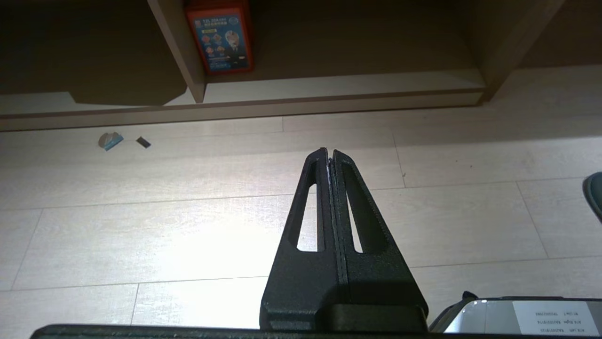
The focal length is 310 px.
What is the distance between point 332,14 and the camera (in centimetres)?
98.3

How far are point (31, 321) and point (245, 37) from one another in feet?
2.64

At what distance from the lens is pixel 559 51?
98.3 centimetres

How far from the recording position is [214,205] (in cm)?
76.2

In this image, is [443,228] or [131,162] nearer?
[443,228]

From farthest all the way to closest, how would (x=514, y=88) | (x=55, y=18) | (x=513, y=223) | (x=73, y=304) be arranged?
(x=55, y=18)
(x=514, y=88)
(x=513, y=223)
(x=73, y=304)

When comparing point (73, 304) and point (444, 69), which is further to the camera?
point (444, 69)

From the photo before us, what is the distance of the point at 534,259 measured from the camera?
68.3cm

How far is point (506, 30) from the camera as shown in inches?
29.05

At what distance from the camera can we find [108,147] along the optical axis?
85.2cm

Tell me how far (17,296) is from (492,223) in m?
1.10

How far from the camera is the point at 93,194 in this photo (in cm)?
78.7

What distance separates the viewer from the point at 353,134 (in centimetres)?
85.6

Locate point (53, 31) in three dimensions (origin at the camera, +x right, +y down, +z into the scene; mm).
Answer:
(-798, -447, 974)

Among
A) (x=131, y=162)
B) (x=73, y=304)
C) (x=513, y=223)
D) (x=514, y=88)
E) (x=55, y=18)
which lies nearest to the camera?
(x=73, y=304)

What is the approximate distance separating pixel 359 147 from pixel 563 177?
0.52 m

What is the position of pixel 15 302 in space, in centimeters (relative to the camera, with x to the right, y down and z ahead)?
(-63.0, 29.1, 66.6)

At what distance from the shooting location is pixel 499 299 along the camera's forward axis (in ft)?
1.38

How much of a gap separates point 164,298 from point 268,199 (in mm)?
316

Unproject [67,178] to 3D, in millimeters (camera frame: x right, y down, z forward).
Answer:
(-628, 21, 811)

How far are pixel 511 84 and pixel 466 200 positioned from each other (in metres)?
0.45

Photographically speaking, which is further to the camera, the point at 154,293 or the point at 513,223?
the point at 513,223

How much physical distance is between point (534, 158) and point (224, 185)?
0.82m
